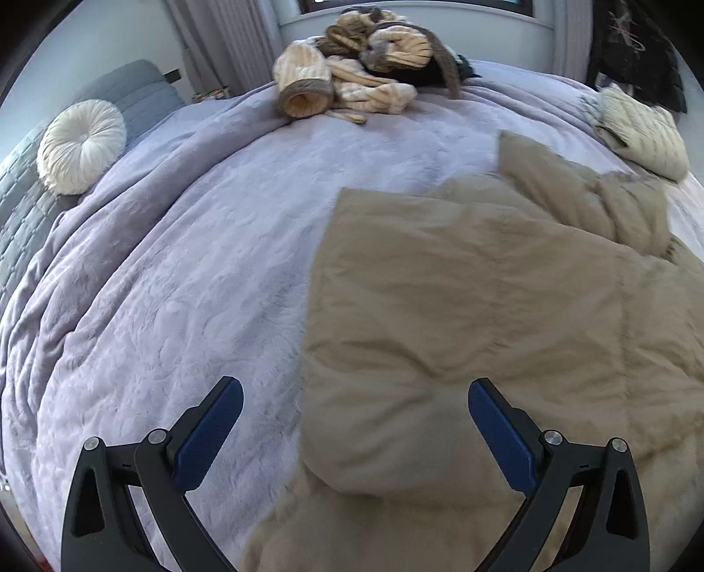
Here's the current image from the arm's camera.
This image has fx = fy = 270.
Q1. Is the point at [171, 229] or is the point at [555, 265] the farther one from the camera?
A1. the point at [171, 229]

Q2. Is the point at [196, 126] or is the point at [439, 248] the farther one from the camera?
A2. the point at [196, 126]

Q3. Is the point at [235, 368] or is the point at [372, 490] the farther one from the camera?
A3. the point at [235, 368]

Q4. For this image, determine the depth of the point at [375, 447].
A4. 0.106 metres

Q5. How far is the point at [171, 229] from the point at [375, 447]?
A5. 0.395 metres

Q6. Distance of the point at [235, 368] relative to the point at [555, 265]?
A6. 0.231 metres

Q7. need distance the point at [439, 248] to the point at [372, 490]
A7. 0.123 metres

